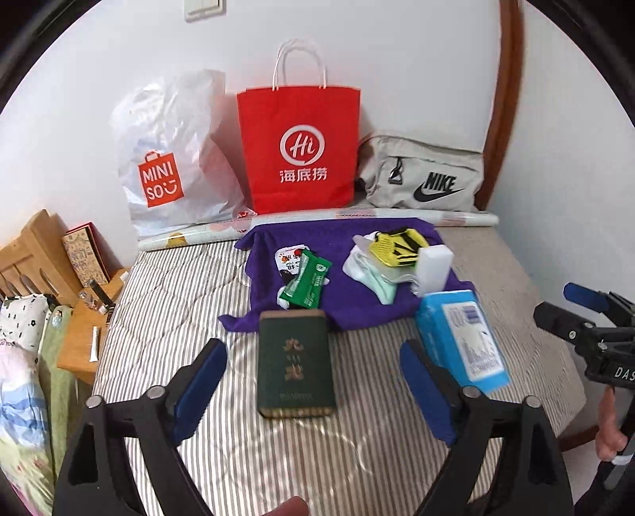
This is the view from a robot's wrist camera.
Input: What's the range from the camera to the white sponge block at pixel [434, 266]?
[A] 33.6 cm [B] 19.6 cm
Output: A
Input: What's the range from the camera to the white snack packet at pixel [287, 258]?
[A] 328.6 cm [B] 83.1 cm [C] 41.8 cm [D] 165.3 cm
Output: C
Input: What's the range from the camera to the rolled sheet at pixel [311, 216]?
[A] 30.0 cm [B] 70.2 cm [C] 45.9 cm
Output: C
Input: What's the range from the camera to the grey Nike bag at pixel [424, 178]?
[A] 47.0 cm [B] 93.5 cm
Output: A
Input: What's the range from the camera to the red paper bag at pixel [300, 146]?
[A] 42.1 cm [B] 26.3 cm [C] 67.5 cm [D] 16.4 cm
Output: A
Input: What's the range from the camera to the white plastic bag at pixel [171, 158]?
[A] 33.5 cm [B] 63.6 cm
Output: A
